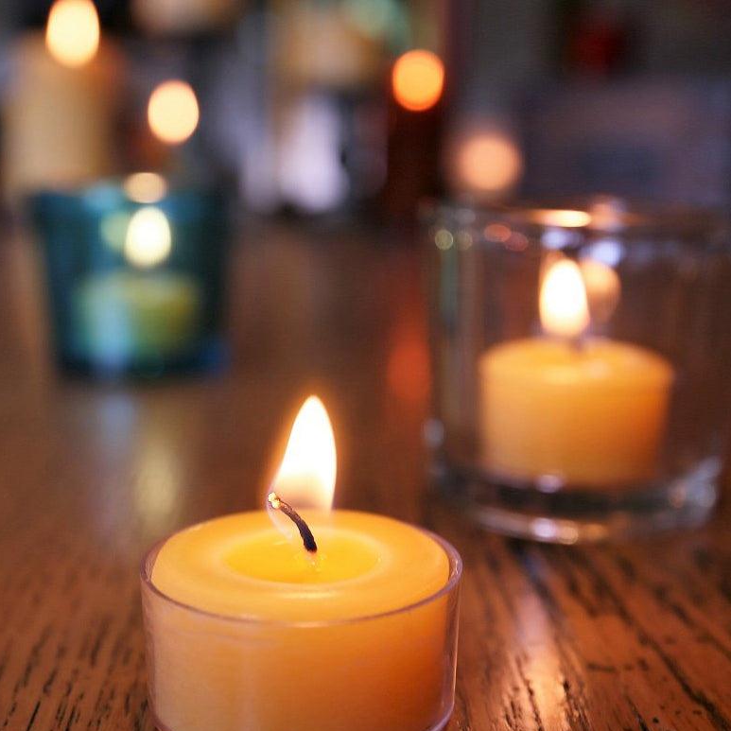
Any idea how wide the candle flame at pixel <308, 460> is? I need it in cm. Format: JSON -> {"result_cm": 0.7}
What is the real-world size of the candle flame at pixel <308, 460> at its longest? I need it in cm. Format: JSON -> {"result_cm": 1.6}
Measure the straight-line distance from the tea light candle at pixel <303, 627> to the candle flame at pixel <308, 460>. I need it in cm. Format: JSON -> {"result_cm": 4.0}
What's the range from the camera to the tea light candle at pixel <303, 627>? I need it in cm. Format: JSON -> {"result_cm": 19.9}
